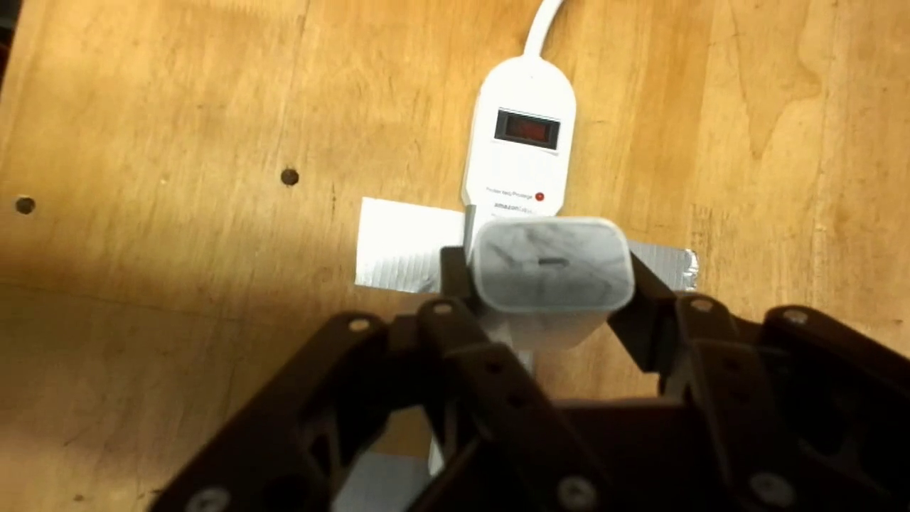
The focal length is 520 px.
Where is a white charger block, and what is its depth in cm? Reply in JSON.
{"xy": [551, 262], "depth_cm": 14.3}
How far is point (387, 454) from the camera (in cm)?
27.3
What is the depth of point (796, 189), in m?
0.307
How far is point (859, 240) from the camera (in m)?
0.308
